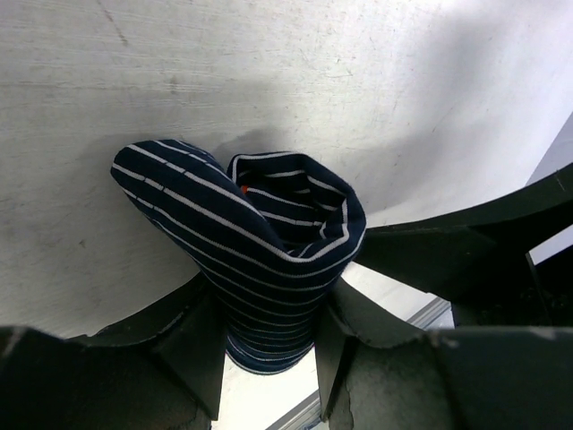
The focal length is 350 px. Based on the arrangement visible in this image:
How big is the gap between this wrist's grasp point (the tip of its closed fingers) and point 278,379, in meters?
0.17

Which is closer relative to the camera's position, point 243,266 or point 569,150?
point 243,266

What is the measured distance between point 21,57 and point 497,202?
18.6cm

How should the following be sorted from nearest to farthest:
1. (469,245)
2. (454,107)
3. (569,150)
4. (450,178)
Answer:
(469,245) → (454,107) → (450,178) → (569,150)

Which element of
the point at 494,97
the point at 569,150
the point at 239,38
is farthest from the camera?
the point at 569,150

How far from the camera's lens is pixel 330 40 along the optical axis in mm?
126

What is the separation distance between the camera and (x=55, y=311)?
0.11m

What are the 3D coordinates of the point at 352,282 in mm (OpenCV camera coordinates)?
(52, 48, 269)

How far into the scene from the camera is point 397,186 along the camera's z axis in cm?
23.0

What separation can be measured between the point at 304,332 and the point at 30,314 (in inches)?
3.35

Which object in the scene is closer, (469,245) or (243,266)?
(243,266)

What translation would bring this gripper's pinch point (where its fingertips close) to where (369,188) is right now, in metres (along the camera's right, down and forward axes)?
(0.054, -0.035, 0.057)

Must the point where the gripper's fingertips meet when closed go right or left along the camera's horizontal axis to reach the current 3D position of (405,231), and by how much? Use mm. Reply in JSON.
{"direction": "right", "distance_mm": 64}

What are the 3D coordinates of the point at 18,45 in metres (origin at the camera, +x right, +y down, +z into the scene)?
(-0.055, -0.036, 0.072)

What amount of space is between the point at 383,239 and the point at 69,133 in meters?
0.14

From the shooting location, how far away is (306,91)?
0.434 feet

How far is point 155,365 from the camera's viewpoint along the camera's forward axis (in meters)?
0.06

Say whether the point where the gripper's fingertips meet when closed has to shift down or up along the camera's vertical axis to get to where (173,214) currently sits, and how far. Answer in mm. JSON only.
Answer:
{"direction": "up", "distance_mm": 18}

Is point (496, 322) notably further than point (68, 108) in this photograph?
Yes

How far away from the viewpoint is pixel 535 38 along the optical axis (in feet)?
0.81

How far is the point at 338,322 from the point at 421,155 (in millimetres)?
179

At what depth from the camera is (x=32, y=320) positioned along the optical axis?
0.11 metres

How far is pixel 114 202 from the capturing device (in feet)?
0.34

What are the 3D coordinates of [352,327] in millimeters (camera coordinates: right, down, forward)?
(14, 22, 73)

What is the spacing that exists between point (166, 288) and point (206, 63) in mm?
86

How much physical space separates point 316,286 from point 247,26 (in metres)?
0.08

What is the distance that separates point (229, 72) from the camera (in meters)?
0.11
